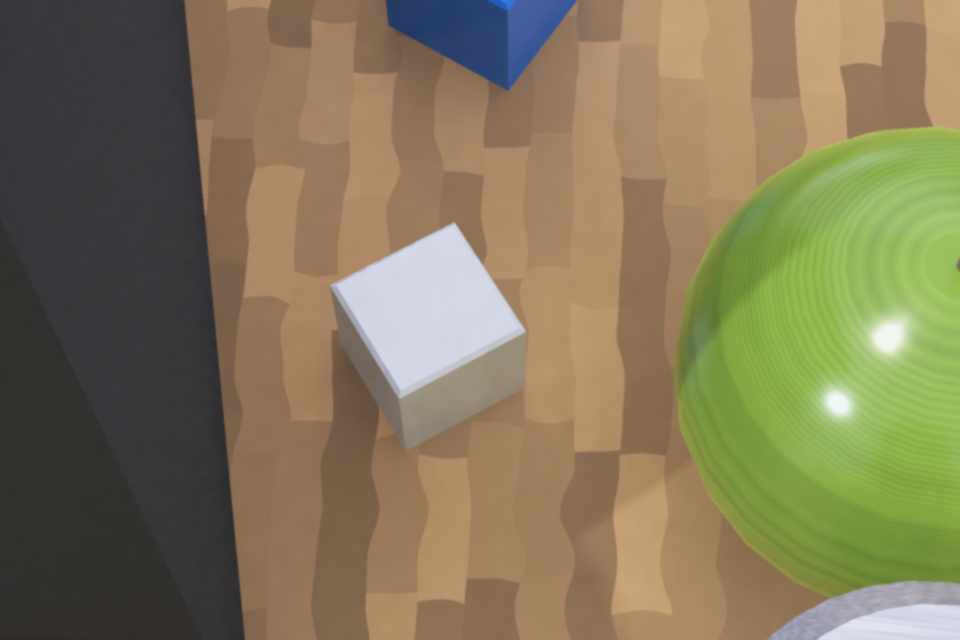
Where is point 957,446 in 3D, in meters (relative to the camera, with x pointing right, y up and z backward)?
(0.071, -0.019, -0.293)

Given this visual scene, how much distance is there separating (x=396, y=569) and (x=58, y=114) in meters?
0.16

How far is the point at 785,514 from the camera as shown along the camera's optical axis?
1.016 feet

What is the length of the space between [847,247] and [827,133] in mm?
99

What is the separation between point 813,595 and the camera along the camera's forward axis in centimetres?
35.4

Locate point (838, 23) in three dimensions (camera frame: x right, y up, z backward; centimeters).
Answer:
(7.4, 6.2, -40.9)

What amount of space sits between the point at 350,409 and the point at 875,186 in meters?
0.11

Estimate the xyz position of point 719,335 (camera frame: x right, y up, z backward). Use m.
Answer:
(0.038, -0.002, -0.314)

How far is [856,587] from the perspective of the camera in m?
0.31

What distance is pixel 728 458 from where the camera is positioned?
0.32m

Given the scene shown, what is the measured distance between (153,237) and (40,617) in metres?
0.06

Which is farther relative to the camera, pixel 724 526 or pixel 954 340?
pixel 724 526

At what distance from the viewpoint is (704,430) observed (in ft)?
1.05

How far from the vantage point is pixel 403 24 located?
0.41m

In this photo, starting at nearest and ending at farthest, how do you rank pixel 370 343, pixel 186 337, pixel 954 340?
pixel 954 340
pixel 186 337
pixel 370 343

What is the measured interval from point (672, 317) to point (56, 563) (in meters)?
0.16

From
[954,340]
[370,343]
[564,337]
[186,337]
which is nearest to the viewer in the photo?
[954,340]

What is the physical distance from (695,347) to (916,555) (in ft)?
0.16

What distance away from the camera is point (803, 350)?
300 mm

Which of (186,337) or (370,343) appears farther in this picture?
(370,343)

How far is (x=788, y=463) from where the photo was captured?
0.30m

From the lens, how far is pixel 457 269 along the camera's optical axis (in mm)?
356

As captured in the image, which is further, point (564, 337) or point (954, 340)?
point (564, 337)
